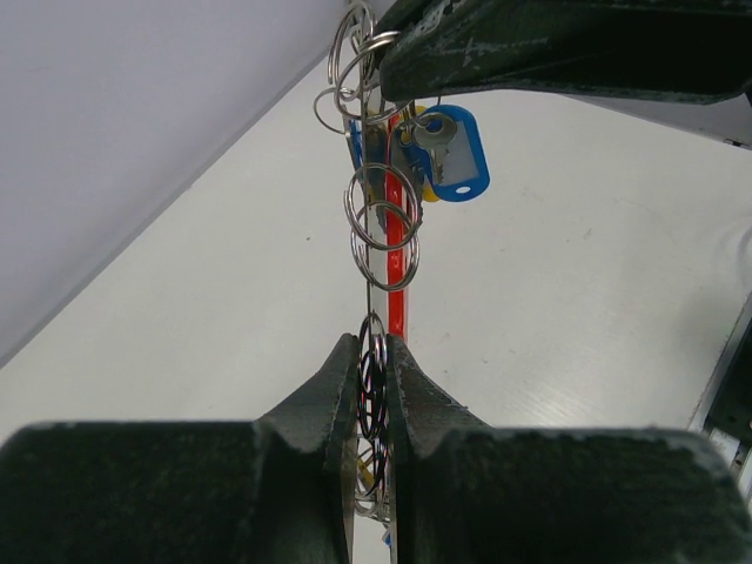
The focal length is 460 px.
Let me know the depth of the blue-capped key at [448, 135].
11.8 centimeters
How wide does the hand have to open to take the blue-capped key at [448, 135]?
1.6 centimeters
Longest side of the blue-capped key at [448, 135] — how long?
2.5 centimeters
